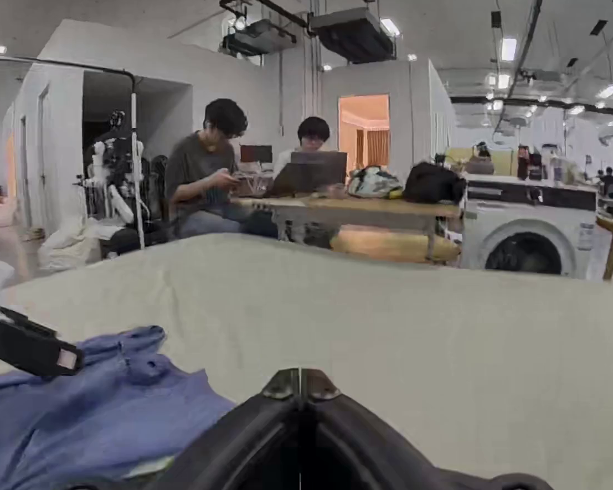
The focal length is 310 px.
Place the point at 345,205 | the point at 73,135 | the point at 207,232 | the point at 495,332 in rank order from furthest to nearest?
the point at 73,135
the point at 207,232
the point at 345,205
the point at 495,332

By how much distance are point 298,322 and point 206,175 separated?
4.374ft

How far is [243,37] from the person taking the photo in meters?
4.92

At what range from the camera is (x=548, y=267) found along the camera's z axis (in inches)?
42.56

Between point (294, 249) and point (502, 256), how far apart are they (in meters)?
0.88

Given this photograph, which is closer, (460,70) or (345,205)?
(345,205)

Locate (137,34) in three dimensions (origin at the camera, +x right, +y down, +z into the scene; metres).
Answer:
(-2.498, -3.123, 3.534)

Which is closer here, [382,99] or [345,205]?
[345,205]

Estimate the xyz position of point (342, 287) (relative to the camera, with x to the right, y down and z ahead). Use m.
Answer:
(0.093, 0.110, 0.805)

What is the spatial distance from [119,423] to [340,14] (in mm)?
5752

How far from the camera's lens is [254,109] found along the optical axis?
578.0cm

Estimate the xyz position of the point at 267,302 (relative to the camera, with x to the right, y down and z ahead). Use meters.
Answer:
(-0.089, 0.131, 0.706)

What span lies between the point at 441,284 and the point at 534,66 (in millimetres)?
8777

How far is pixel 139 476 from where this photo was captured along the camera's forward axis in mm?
245

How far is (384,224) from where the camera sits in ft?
4.28

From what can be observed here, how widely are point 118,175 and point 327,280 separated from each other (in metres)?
2.90

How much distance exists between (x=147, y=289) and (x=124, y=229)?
2401mm

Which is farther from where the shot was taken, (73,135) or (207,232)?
(73,135)

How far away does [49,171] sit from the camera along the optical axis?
124.95 inches

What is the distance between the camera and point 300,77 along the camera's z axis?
5.82m

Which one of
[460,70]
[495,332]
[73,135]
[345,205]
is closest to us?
[495,332]

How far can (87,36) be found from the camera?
9.588ft

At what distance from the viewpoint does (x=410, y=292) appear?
770mm
